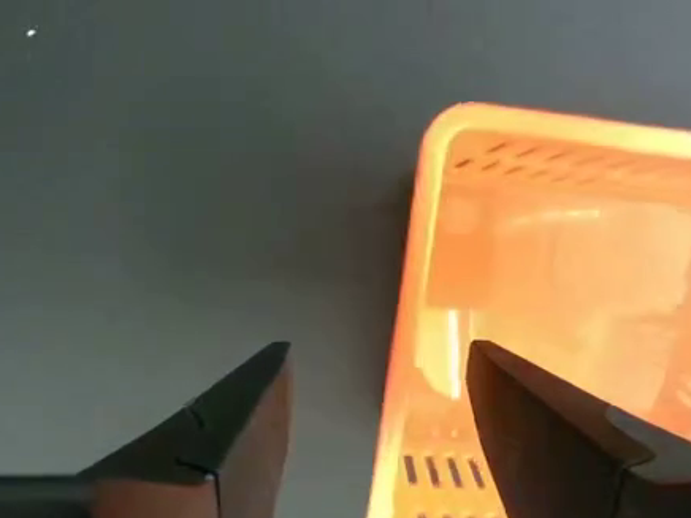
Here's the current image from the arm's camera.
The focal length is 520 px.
### Fingertips to the orange basket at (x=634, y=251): how far? Tell me briefly.
Around 4.0 inches, I'd say.

